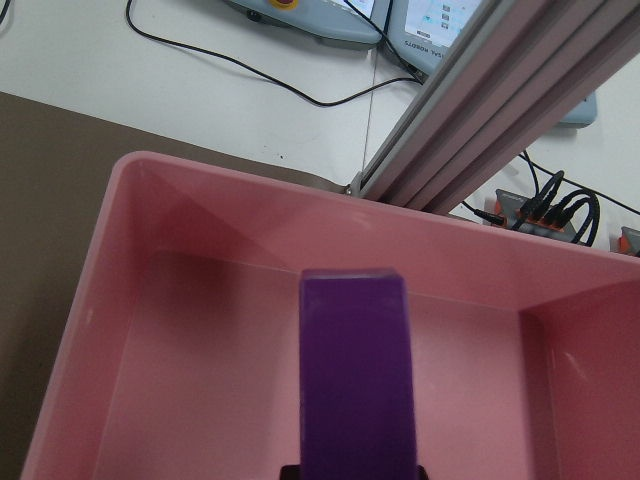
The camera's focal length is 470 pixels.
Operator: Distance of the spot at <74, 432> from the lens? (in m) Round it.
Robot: About 0.20 m.
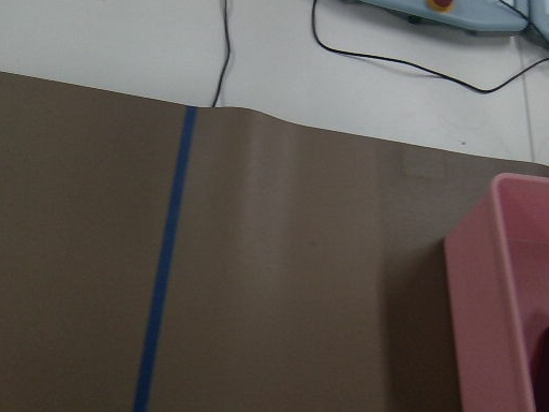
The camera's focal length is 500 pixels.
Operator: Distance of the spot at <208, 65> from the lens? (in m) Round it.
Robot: About 0.62 m.
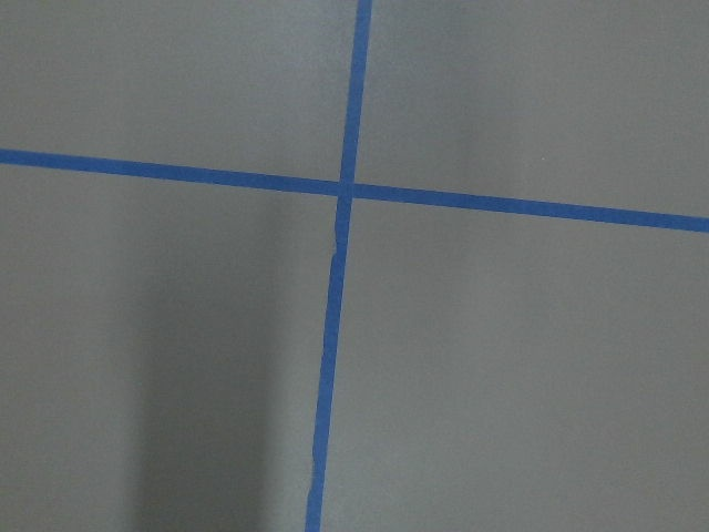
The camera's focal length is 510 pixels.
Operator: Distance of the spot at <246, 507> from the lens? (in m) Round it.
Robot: About 0.35 m.
